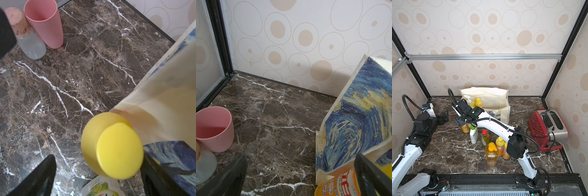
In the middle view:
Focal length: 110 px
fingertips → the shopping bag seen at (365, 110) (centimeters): 14.6
